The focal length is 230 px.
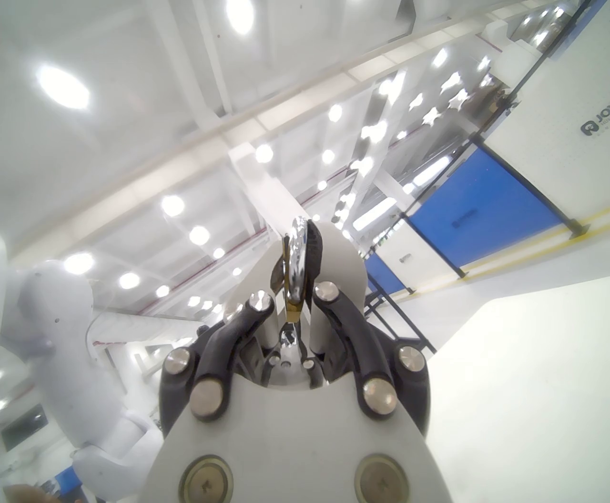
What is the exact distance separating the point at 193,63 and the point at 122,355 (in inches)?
219.70

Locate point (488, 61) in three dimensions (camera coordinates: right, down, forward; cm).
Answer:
(400.2, -382.2, 437.0)

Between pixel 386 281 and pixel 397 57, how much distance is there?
3.806 m

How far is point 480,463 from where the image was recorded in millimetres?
240

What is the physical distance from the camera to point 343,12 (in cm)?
292.2

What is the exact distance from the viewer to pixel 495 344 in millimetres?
412

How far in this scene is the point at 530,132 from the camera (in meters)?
1.564

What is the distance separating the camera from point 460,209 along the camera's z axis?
249.0 cm

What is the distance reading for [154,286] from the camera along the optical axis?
4.743m

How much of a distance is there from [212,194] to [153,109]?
1.426m

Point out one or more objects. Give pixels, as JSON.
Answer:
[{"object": "lock", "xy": [296, 280]}]

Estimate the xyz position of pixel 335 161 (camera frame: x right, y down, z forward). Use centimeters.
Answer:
(79.9, -176.6, 490.8)

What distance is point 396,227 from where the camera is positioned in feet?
11.359

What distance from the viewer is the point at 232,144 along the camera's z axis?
3009 millimetres

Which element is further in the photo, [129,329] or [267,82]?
[129,329]

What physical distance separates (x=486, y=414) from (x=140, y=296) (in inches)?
227.37

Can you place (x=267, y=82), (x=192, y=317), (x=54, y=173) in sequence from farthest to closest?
(x=192, y=317), (x=267, y=82), (x=54, y=173)

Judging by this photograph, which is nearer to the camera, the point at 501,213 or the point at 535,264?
the point at 535,264
